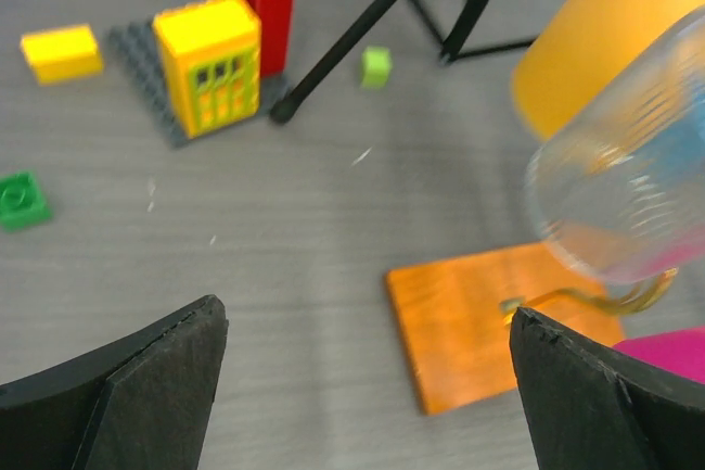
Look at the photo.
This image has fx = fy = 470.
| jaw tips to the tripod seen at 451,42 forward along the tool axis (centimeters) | 40.3 |
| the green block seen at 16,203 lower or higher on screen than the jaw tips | higher |
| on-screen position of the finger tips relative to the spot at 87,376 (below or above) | above |
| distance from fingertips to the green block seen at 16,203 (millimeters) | 320 |
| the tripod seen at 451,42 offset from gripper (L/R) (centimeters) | right 7.9 |
